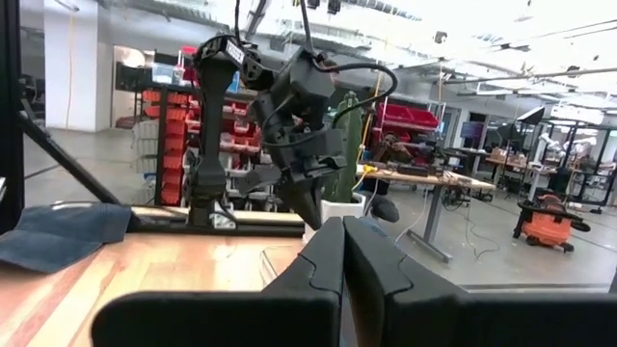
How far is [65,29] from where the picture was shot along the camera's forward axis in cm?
447.4

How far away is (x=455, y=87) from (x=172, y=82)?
505.0 cm

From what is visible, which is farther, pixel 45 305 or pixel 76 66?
pixel 76 66

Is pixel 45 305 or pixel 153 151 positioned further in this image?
pixel 153 151

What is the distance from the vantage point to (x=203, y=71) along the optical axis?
0.649 m

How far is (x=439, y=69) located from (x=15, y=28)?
612.4 centimetres

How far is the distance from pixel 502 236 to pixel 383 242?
4.634 meters

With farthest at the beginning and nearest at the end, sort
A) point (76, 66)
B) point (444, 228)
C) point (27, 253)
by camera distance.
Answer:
1. point (76, 66)
2. point (444, 228)
3. point (27, 253)

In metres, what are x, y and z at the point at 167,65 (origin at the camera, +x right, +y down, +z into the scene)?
(-1.185, -0.919, 2.582)

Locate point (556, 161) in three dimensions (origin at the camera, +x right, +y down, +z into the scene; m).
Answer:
(3.956, -0.223, 4.940)

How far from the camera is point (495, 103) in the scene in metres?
5.722

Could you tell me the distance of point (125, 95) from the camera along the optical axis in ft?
16.223

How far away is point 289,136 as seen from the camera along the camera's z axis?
17.24 inches

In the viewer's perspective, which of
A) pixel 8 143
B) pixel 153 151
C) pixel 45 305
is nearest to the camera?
pixel 45 305

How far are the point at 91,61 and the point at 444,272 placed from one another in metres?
5.516

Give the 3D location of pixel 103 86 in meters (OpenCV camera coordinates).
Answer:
(-3.200, -1.385, 4.801)

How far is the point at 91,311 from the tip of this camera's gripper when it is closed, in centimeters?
48.4

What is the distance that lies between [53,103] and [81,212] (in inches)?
209.83

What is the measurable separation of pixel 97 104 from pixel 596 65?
25.894 feet

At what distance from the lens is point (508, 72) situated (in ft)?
17.952

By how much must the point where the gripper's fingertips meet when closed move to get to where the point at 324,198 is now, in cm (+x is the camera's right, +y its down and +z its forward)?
(2.3, 3.3, 60.2)

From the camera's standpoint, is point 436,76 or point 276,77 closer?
point 276,77

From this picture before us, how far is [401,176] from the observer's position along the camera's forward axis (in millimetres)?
2685

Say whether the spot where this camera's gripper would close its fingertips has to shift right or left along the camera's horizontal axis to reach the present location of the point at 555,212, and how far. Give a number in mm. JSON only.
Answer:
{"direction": "right", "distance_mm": 2918}

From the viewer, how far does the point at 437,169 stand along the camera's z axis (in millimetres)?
3102

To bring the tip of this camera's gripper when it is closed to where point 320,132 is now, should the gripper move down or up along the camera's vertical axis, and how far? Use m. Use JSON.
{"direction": "up", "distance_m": 0.076}

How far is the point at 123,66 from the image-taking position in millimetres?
4865
